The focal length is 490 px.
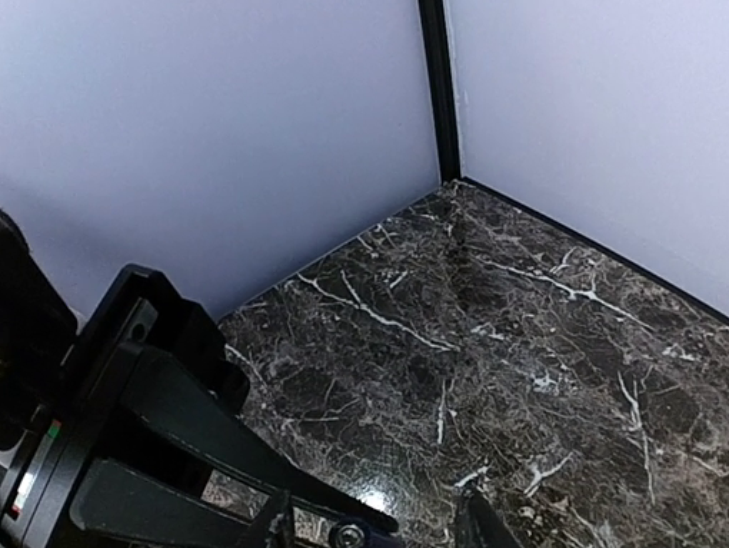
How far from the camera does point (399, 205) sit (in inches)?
35.67

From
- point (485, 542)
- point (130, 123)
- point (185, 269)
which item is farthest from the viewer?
point (185, 269)

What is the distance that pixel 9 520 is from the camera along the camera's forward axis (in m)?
0.10

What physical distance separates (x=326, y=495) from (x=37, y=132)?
1.883 ft

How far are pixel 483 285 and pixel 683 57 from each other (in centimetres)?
40.3

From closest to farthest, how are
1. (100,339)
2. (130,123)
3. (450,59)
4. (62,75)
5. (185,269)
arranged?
1. (100,339)
2. (62,75)
3. (130,123)
4. (185,269)
5. (450,59)

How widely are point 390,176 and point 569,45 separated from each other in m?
0.39

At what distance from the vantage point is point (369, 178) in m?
0.83

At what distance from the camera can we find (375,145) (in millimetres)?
812

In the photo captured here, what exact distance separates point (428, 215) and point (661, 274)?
391 mm

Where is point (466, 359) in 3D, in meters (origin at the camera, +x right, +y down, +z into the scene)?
(0.124, 0.105, 0.583)

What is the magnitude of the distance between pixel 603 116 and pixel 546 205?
0.21 m

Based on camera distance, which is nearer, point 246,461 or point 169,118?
point 246,461

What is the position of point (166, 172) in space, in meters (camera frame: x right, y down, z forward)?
(-0.266, -0.135, 0.611)

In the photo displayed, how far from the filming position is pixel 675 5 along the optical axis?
417mm

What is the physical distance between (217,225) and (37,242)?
0.26 meters

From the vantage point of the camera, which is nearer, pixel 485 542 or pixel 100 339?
pixel 485 542

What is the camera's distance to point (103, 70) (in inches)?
19.62

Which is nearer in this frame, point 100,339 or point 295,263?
point 100,339

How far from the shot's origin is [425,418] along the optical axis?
0.53 metres

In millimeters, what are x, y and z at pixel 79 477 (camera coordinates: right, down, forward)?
(-75, 54, 106)

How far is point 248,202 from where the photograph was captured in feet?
2.32

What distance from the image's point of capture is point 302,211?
0.77m
